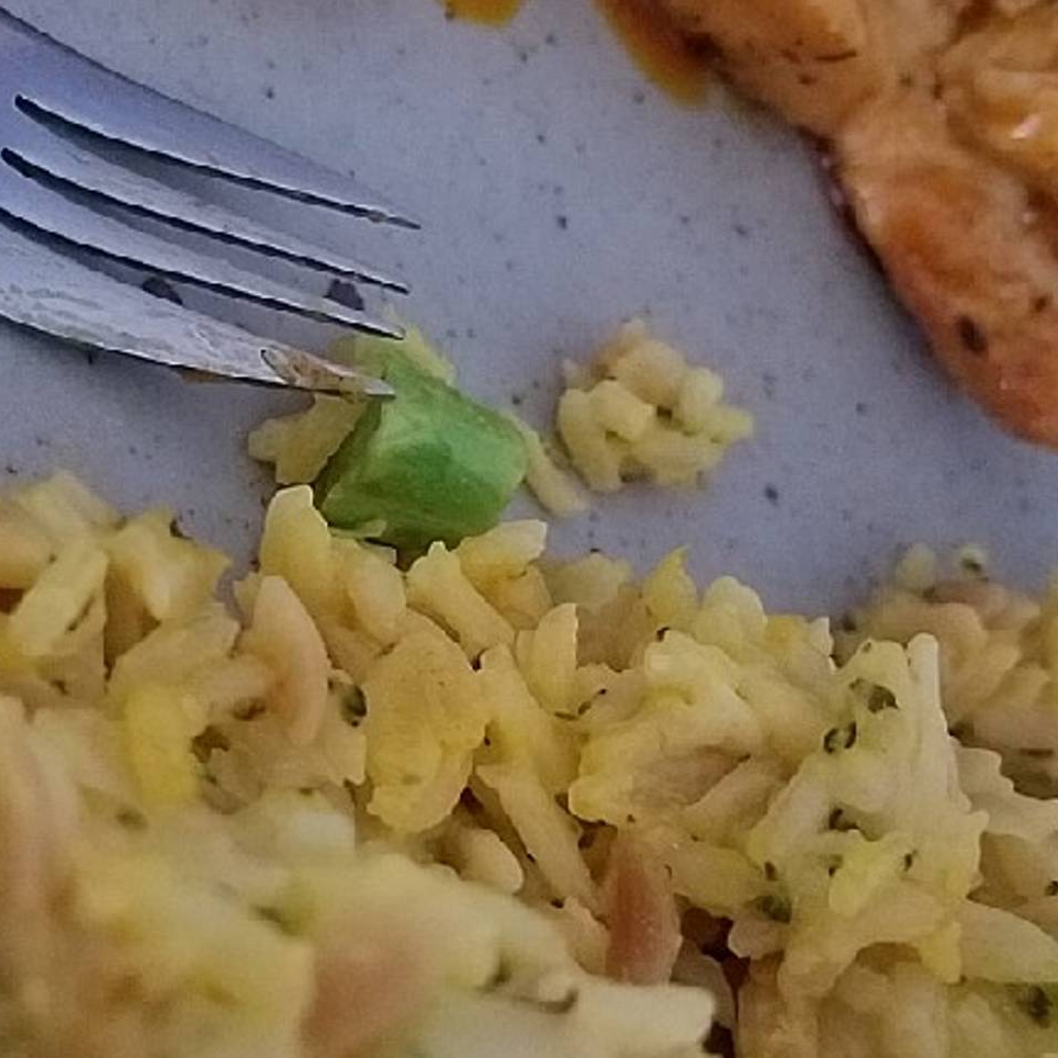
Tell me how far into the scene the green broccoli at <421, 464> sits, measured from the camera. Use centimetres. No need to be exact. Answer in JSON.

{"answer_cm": 30}

